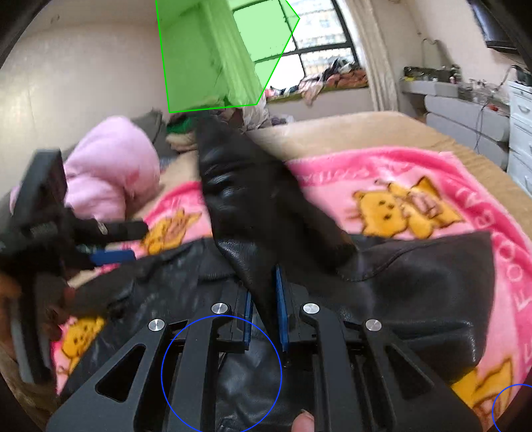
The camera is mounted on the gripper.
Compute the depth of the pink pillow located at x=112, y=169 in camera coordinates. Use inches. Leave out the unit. 25.5
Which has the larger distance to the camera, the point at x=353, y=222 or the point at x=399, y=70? point at x=399, y=70
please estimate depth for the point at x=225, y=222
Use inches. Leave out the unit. 4.5
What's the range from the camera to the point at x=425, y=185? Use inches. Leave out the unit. 13.3
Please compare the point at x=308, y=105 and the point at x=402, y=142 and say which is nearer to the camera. point at x=402, y=142
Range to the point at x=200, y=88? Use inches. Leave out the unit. 93.7
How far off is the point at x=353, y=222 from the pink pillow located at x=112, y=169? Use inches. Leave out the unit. 33.9
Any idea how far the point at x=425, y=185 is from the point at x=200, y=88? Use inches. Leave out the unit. 117.7
